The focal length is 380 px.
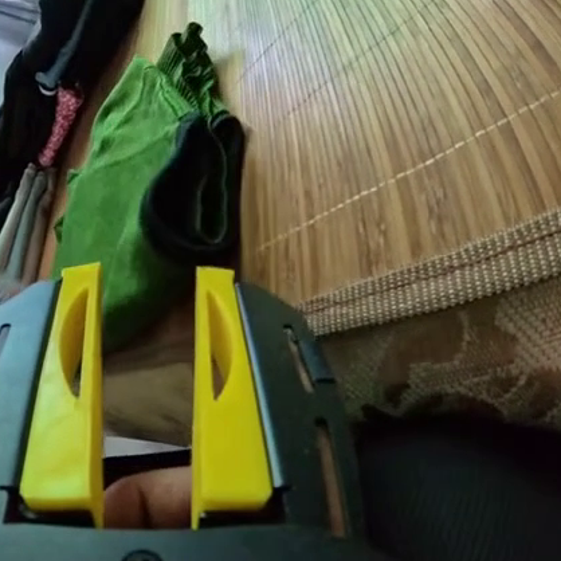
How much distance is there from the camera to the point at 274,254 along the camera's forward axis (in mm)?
187

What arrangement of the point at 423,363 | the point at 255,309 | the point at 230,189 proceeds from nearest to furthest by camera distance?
1. the point at 255,309
2. the point at 423,363
3. the point at 230,189

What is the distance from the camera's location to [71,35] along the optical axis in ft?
2.08

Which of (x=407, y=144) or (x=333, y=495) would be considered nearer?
(x=333, y=495)

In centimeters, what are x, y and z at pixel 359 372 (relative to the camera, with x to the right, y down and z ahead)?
(3.3, 3.6, 15.4)

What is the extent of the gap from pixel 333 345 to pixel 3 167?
3.949 ft

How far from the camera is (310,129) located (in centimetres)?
18.7

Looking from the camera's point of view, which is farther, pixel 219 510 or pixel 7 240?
pixel 7 240

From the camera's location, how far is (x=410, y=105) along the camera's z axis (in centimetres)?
14.4

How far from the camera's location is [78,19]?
1.964 feet

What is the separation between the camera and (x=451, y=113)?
130 mm

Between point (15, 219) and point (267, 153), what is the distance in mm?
972

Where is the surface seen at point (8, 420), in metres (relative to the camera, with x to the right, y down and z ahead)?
(-0.052, 0.029, 0.057)

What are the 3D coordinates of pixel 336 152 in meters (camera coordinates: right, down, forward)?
(0.028, -0.058, 0.171)

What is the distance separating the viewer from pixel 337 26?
0.18m

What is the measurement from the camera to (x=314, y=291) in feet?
0.54

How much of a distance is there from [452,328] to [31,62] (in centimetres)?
98.9

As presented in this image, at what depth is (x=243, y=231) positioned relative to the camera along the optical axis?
8.29 inches

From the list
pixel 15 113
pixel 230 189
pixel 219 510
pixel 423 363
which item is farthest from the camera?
pixel 15 113

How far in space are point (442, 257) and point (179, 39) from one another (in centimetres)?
29.8

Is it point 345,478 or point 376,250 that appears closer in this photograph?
point 345,478

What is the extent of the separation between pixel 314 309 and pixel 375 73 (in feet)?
0.36

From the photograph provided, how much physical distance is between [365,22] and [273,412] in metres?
0.19
